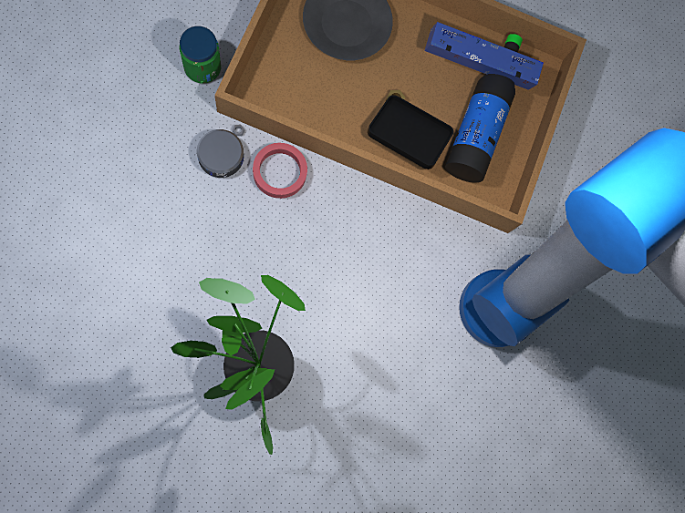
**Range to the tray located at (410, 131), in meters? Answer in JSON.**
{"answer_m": 1.33}

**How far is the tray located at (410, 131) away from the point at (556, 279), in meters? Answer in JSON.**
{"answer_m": 0.50}

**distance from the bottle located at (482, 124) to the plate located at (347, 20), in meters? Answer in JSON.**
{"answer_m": 0.35}

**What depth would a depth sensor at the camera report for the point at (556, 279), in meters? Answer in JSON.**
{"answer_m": 0.94}

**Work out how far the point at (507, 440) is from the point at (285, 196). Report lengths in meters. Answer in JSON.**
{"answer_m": 0.60}

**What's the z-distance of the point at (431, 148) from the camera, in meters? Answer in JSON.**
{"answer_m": 1.32}

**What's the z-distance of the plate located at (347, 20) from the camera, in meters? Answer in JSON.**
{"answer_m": 1.39}

